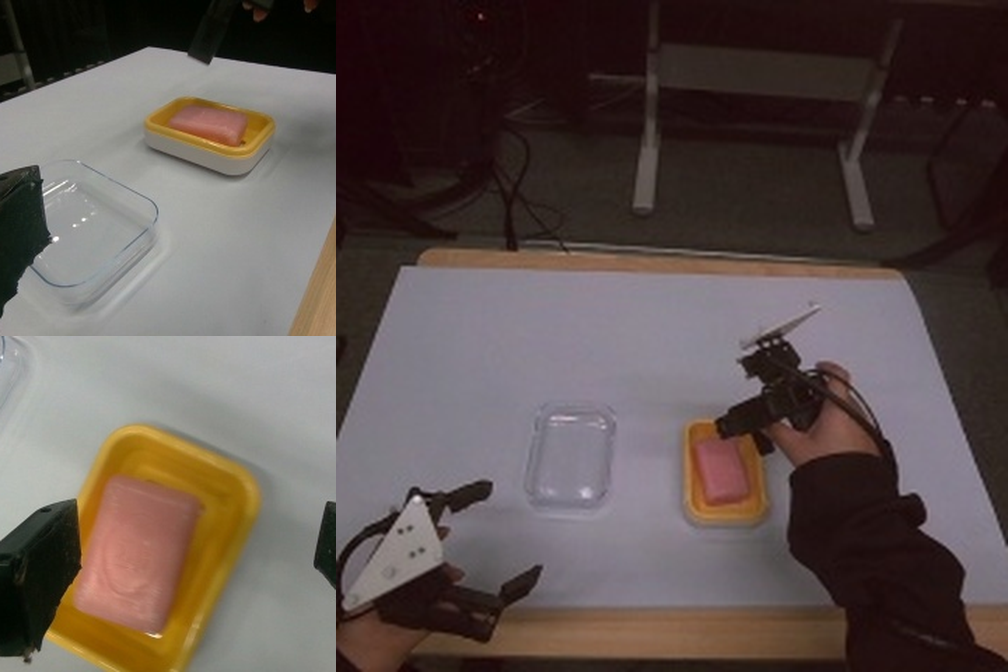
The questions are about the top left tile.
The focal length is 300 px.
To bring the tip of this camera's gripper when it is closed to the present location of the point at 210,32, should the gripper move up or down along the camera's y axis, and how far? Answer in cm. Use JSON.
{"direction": "up", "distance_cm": 12.8}

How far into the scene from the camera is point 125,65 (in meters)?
0.644

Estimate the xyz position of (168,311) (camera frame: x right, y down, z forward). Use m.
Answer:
(0.000, 0.093, 0.196)

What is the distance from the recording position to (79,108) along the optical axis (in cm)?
46.7

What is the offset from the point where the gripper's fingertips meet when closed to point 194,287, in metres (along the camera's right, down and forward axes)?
(0.009, 0.075, 0.096)

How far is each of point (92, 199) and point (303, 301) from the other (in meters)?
0.191

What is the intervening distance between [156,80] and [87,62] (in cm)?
217.3

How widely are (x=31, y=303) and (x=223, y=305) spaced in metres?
0.128

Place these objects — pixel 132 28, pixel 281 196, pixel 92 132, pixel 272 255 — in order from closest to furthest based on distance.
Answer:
pixel 272 255
pixel 281 196
pixel 92 132
pixel 132 28

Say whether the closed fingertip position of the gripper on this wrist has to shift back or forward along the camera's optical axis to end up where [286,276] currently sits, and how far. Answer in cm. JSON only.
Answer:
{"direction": "forward", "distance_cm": 10.0}

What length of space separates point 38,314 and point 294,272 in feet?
0.583

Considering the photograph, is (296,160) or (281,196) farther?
(296,160)

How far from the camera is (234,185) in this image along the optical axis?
29.9 cm

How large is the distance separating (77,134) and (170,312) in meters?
0.272

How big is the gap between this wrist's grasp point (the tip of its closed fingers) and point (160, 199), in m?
0.174

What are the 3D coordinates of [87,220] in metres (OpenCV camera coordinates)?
(-0.071, 0.046, 0.265)

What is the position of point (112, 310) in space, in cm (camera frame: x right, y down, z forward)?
(-3.6, 9.3, 19.8)

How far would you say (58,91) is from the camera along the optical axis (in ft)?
1.738

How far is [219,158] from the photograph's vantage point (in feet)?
0.974

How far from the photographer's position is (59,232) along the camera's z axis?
0.833ft

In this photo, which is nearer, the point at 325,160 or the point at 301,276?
the point at 301,276

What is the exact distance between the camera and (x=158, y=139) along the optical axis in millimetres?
331

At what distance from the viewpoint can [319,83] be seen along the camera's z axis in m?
0.519

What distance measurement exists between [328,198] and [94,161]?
0.242 m

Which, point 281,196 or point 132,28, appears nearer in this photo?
point 281,196

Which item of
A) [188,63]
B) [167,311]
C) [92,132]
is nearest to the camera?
[167,311]

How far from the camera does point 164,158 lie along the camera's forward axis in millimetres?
342
